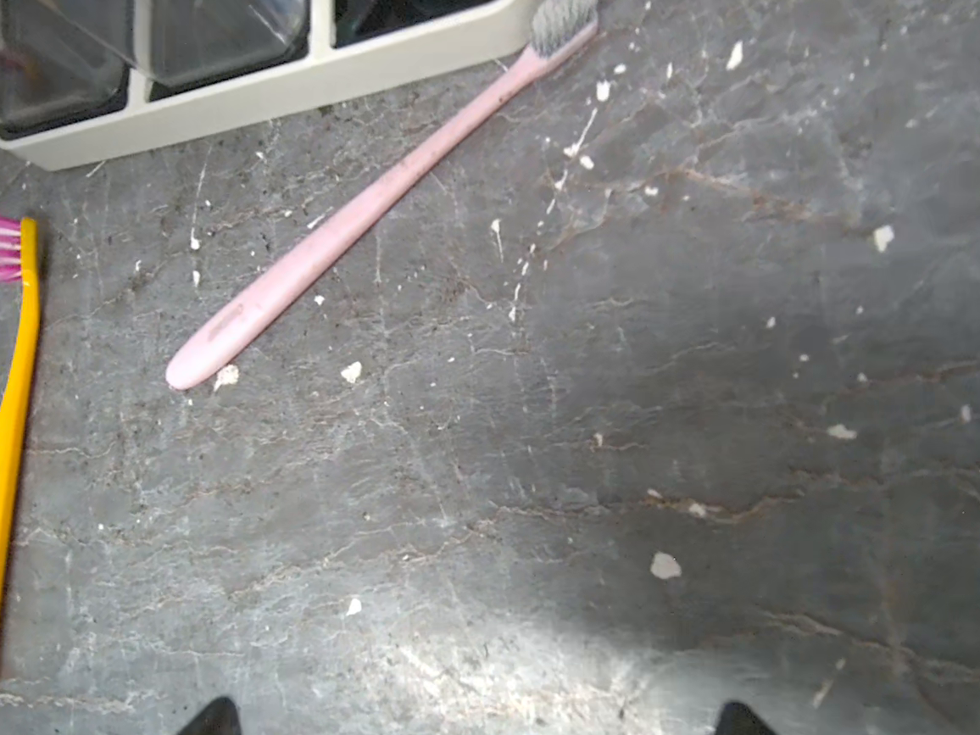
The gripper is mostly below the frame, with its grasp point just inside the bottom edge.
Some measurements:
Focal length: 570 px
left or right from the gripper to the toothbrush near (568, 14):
right
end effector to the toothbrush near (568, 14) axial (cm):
13.1
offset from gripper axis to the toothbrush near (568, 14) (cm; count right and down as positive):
2.2, -10.7
